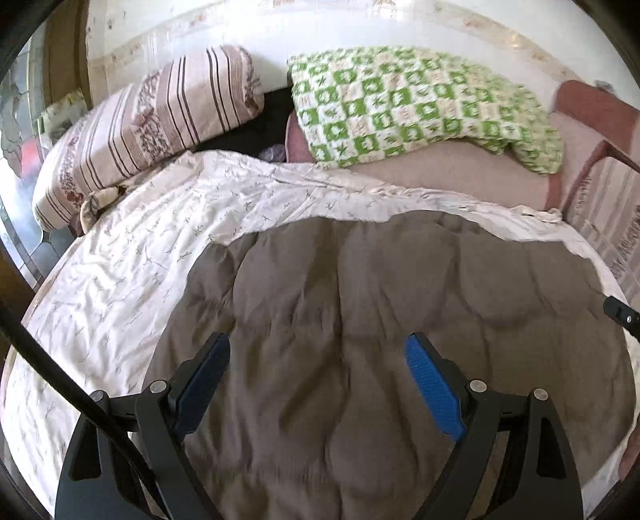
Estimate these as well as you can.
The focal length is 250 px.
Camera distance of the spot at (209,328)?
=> It's roughly 6.2 in from the lens.
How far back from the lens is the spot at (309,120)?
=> I'd estimate 16.5 in.
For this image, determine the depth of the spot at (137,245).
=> About 13.7 in.
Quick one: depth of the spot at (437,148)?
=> 17.0 in.
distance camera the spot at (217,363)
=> Roughly 3.6 in.
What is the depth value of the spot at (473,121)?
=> Around 13.4 in.
